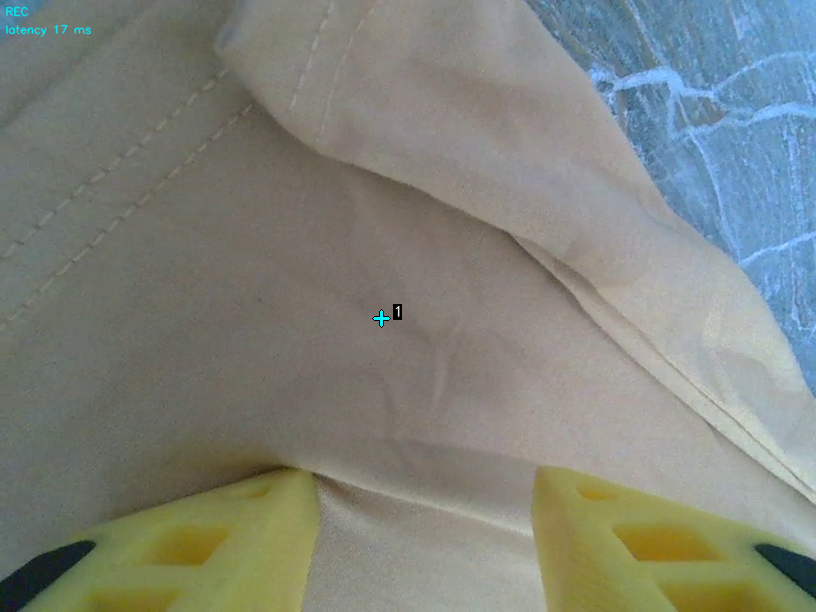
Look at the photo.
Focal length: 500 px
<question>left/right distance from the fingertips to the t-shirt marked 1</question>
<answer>Left 8 mm</answer>
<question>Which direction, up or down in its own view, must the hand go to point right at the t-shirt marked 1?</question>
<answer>Up</answer>
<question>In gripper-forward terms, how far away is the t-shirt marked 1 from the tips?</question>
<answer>16 mm</answer>
